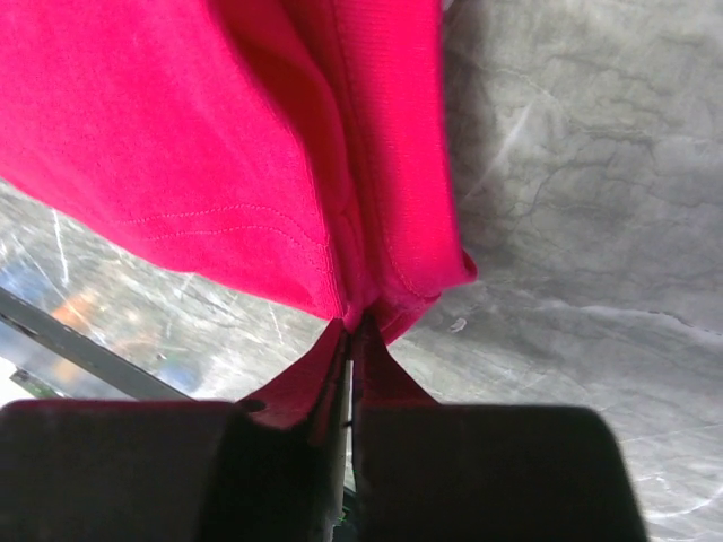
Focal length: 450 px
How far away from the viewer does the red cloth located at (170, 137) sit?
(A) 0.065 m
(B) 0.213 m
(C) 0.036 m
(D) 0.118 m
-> D
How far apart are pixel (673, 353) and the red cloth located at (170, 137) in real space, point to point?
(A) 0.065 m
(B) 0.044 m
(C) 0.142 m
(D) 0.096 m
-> C
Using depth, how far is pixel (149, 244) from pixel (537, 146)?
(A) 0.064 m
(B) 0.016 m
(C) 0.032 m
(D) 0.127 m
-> D
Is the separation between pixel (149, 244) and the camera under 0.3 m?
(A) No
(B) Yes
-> B
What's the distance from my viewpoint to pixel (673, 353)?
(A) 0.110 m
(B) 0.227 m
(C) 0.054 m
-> A
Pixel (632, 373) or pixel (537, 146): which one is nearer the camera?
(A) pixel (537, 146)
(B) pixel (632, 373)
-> A
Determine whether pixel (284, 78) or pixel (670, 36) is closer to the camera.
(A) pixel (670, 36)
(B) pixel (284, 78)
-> A
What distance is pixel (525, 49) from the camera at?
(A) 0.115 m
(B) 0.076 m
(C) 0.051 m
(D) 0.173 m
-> B
